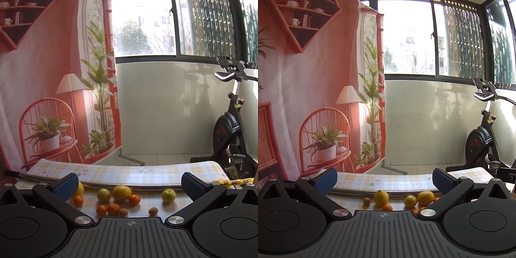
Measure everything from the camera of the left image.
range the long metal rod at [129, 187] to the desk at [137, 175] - 108 millimetres
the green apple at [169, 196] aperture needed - 47 millimetres
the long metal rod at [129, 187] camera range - 535 millimetres
